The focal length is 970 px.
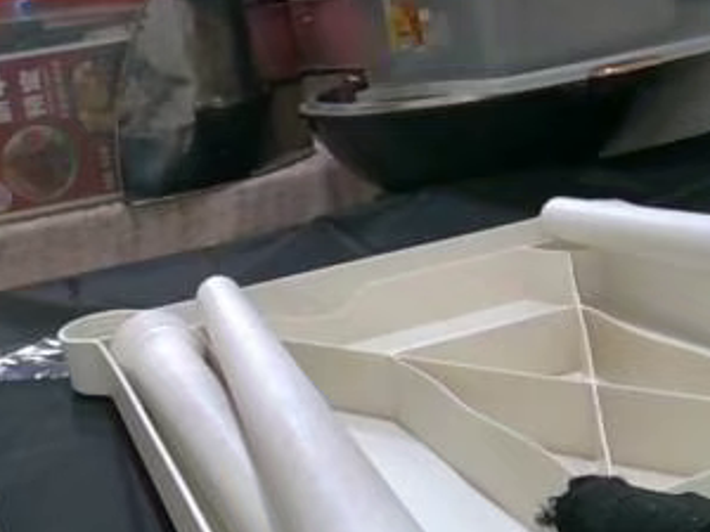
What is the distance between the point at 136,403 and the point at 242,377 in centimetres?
8.4

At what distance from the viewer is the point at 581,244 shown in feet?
1.937

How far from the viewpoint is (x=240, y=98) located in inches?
49.01

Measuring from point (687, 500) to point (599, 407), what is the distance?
0.307m

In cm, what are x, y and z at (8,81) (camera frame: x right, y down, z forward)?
(-40.8, -21.7, 111.3)

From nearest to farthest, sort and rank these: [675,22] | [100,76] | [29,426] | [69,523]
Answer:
[69,523] < [29,426] < [675,22] < [100,76]

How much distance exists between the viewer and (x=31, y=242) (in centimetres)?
113.4

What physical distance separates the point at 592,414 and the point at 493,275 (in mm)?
206

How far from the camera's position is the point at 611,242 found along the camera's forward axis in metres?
0.565

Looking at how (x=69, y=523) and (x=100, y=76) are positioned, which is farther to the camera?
(x=100, y=76)

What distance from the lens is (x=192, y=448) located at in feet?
1.210

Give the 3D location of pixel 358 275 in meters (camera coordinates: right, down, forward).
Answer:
(0.001, 0.007, 0.604)

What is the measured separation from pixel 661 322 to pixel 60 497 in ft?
1.062

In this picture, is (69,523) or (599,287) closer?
(69,523)

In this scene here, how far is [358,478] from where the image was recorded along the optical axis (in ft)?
0.890

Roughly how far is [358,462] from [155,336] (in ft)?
0.748

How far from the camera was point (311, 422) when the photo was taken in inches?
12.38

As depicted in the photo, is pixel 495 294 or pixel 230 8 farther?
pixel 230 8

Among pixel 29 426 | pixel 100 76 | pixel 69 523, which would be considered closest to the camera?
pixel 69 523

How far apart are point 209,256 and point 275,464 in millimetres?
547

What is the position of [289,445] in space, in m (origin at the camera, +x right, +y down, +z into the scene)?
(-0.021, 0.057, 0.299)

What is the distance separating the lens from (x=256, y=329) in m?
0.418

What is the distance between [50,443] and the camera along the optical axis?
1.599ft
